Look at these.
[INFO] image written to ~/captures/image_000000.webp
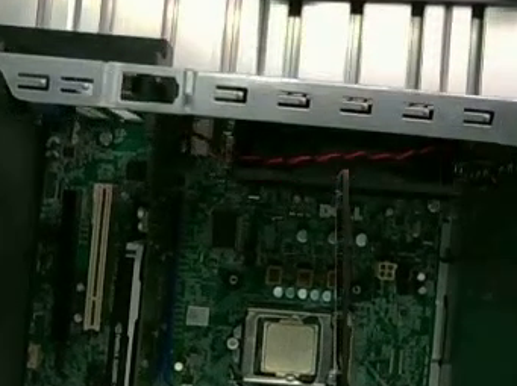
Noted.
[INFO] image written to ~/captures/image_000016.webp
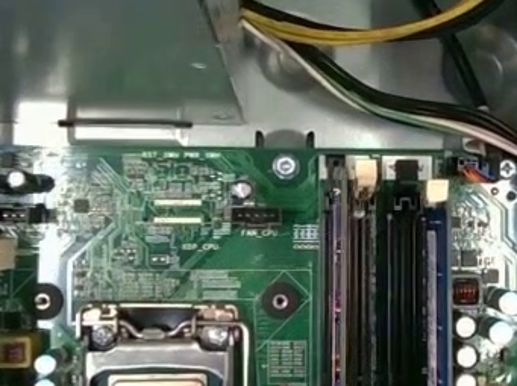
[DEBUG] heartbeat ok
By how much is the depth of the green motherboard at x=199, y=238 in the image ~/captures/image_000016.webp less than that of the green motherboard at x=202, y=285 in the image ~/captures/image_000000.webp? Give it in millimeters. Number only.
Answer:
172
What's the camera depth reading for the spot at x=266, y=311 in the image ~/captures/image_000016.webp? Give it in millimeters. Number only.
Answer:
192
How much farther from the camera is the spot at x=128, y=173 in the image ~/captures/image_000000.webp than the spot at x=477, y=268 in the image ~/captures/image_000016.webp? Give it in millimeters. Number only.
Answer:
180
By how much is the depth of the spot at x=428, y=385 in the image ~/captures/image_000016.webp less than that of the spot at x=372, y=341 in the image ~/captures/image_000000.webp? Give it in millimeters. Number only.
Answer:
188
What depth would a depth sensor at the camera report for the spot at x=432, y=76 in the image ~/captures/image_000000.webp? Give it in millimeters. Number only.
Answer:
380
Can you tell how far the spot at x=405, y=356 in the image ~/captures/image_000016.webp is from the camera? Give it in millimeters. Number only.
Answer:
178
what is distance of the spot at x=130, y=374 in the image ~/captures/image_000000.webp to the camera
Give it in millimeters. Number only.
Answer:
296
